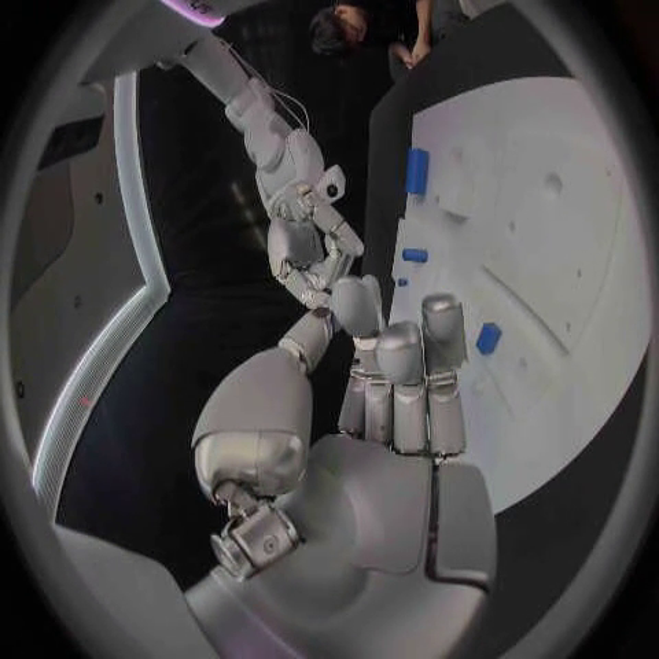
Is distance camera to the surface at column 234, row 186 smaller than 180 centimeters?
Yep.

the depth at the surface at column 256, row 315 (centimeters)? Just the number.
111.7

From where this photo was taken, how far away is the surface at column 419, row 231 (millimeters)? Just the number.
283

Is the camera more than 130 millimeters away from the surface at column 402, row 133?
Yep.

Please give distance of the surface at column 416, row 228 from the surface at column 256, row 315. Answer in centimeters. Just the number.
104.0

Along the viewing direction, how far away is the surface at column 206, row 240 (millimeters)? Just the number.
1134

